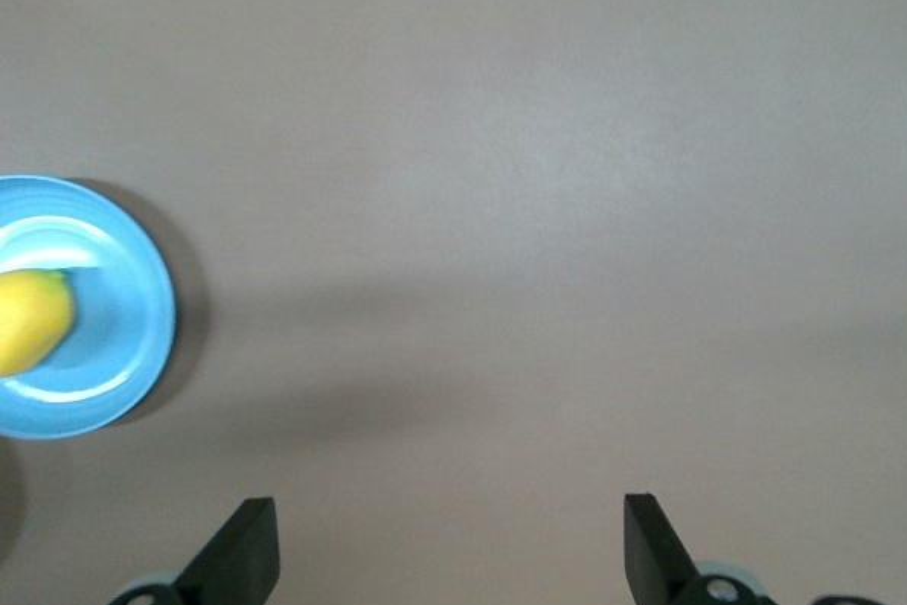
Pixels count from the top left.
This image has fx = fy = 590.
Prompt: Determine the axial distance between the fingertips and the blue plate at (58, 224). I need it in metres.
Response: around 0.302 m

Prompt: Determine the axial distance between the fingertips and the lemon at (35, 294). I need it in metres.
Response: around 0.268 m

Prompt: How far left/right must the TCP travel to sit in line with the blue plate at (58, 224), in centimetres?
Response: left: 32.1 cm

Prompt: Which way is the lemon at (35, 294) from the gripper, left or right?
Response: left

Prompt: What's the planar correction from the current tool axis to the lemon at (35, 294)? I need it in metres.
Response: left: 0.318 m, up: 0.025 m

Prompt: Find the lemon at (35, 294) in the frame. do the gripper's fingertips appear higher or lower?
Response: lower

